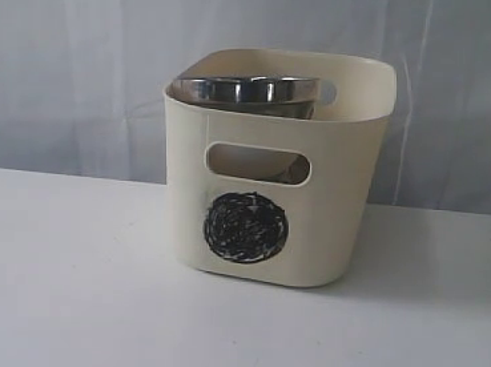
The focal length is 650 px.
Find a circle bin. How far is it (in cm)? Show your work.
Location: (249, 222)
Edges: (166, 159), (371, 175)
Size in the image = √((371 - 166)² + (175 - 159)²) = 206 px
Actual size ≈ 17.9 cm
Distance from the camera = focal length × actual size / size in the image = 650 × 17.9 / 206 = 56.5 cm
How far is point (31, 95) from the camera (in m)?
0.860
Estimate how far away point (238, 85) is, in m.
0.674
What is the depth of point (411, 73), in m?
0.751
